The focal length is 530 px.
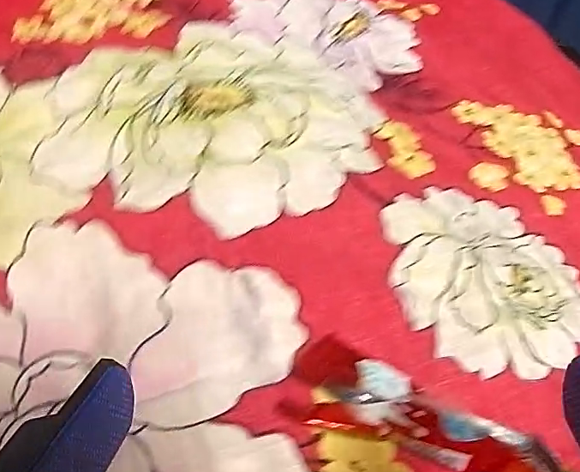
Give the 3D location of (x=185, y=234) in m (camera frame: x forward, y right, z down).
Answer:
(0.196, -0.039, 0.000)

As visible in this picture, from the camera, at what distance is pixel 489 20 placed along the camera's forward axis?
43.9 cm

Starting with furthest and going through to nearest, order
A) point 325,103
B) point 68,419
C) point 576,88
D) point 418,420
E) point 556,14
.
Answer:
1. point 556,14
2. point 576,88
3. point 325,103
4. point 418,420
5. point 68,419

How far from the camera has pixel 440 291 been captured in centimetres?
20.2

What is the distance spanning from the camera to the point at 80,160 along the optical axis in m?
0.215

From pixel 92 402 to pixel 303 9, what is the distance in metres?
0.331

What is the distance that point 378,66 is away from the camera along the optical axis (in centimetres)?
33.0

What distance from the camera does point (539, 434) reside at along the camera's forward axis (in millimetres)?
168

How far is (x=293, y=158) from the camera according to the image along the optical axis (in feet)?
0.765

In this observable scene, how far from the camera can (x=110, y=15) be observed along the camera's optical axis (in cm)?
30.4

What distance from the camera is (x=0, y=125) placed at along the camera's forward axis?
0.223 metres

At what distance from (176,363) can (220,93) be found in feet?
0.485

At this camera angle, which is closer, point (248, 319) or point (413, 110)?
point (248, 319)

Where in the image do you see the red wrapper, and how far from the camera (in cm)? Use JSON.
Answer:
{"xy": [445, 436], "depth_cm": 15.0}

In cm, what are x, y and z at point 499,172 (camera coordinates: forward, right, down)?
(28.2, 11.8, -3.6)

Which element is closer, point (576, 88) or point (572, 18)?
point (576, 88)

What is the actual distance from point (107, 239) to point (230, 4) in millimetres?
223

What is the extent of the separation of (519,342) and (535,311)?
21mm
